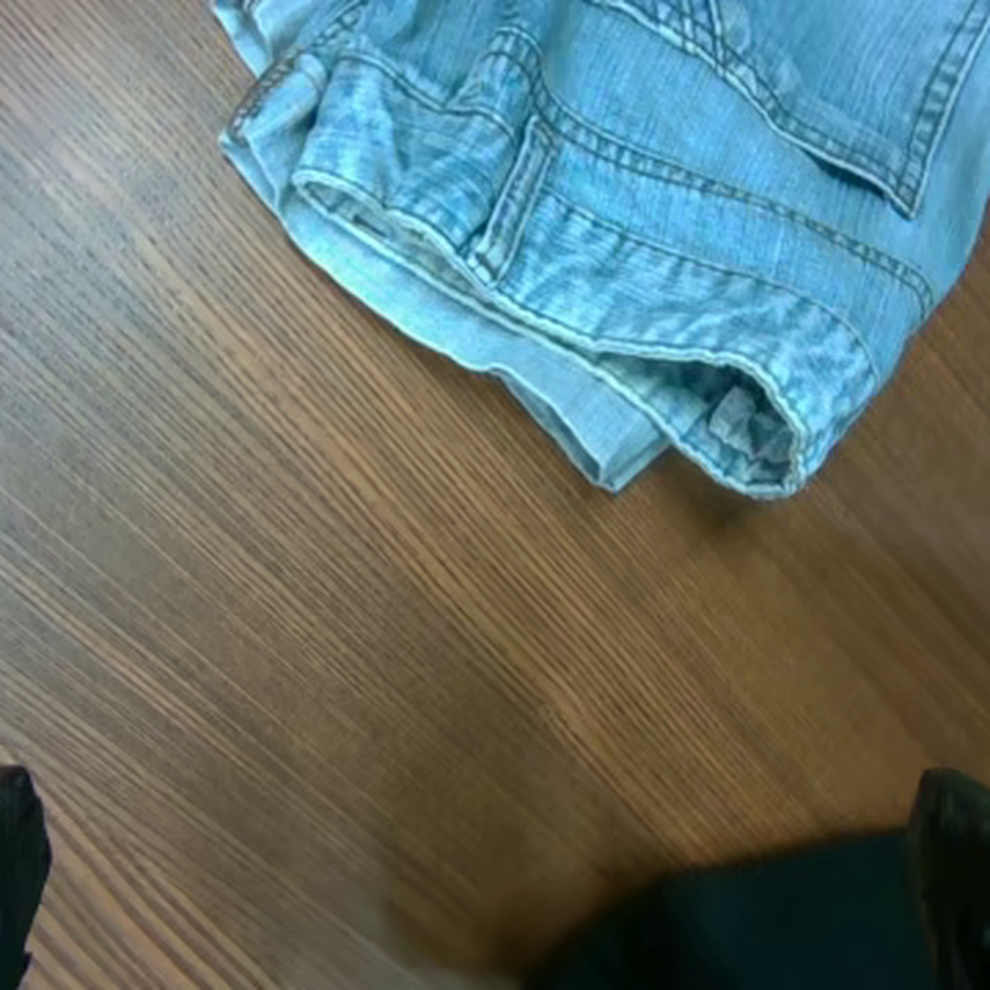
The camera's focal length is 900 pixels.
Q1. how do i move the hand so it points straight at the blue garment at (642, 193), left/right and up/down
Measure in millimetres. Roughly is fine. Answer in JSON. Use signs: + is right and down.
A1. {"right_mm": 49, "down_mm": -36}

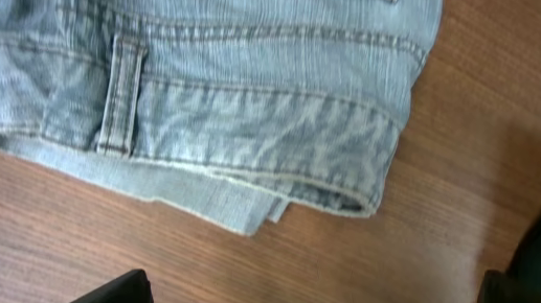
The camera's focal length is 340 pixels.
Q2. how do i move the hand so it points straight at the blue garment at (229, 80), left/right and up/down
Measure in millimetres. Roughly is fine. Answer in JSON. Count right and down as positive.
A2. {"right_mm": -39, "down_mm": -40}

